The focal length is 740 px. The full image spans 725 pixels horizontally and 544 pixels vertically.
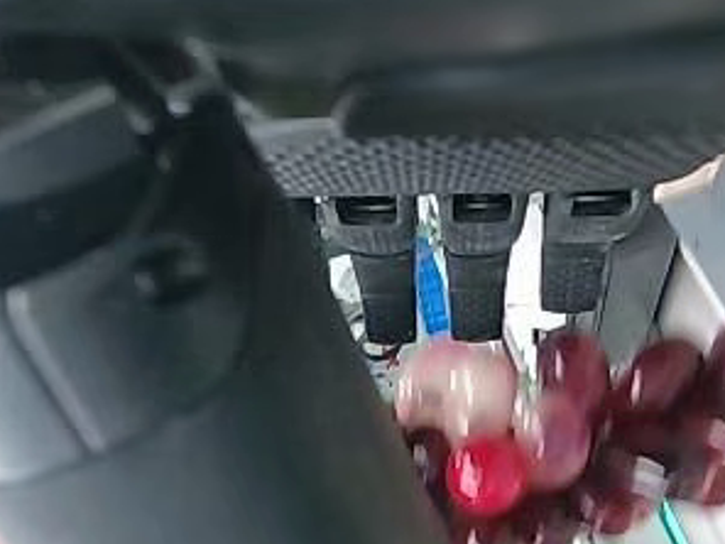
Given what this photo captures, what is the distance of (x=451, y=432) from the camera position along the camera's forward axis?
133 millimetres

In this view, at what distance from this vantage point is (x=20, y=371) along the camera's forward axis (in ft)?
0.153

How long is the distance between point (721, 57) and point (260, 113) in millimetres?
35

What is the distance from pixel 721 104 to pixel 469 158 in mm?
28

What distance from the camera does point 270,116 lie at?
2.52 inches

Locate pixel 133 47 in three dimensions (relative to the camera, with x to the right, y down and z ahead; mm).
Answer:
(-15, -15, 54)

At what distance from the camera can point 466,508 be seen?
11.2 centimetres

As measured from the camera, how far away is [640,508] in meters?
0.115

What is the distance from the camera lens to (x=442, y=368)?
5.71 inches

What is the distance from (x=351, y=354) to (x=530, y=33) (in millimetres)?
26

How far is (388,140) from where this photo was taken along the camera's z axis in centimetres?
7.3

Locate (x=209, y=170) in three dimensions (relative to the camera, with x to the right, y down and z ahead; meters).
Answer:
(-0.011, -0.007, 0.054)

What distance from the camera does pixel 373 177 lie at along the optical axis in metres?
0.087

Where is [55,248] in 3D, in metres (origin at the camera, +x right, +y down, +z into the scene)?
(-0.019, -0.001, 0.048)

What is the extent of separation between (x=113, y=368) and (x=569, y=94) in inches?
1.53

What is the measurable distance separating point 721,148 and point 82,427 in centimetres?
6.4

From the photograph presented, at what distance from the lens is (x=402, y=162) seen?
0.272ft

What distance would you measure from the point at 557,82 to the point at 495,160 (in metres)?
0.027
